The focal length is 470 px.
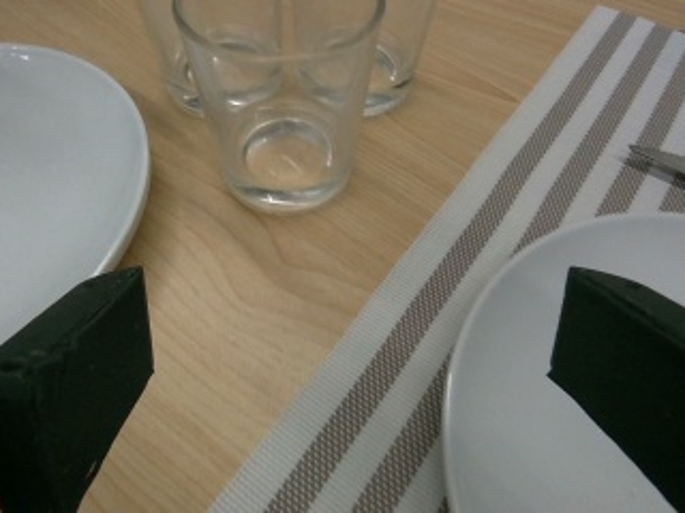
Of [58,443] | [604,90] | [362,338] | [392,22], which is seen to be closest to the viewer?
[58,443]

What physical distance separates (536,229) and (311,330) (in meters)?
0.11

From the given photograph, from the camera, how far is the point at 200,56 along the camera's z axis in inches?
5.84

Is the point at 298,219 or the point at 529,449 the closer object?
the point at 529,449

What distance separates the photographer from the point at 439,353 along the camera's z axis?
18.1 cm

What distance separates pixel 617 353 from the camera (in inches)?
3.12

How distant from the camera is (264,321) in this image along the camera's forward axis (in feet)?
0.60

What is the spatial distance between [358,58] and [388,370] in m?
0.11

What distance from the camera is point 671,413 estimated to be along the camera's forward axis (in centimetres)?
7.0

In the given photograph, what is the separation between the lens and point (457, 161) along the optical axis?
0.24 m

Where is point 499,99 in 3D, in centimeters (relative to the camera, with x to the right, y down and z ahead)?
(8.7, -8.7, 26.4)

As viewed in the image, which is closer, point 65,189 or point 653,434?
point 653,434

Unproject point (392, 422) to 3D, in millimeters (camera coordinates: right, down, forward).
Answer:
(18, 59, 167)

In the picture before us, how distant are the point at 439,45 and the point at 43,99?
22.6 cm

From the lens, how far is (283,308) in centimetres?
18.8

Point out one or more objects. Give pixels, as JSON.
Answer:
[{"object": "plate", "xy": [544, 353]}]

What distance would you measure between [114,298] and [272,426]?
10.5cm

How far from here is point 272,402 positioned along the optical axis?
167 mm
